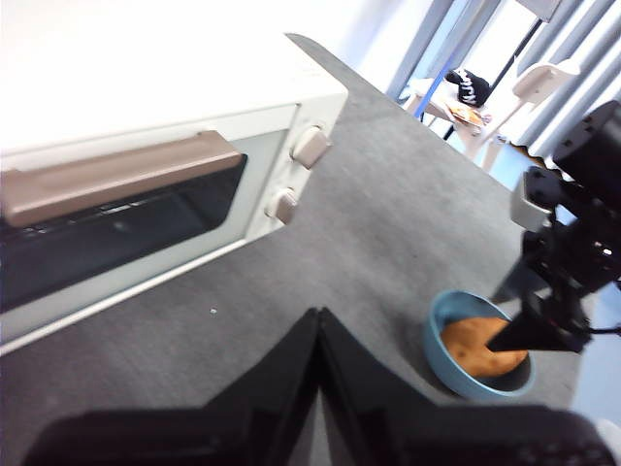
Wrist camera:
[request] Which side would I find the potato on relative to my fingers, left or right?
[reply] right
[request] What is the Euclidean distance from the gripper fingertips to the blue bowl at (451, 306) (cm)? A rough figure will do.
[reply] 42 centimeters
[request] How far ahead along the tool axis is the potato from the TCP (cm)? A rough figure will do.
[reply] 29 centimeters
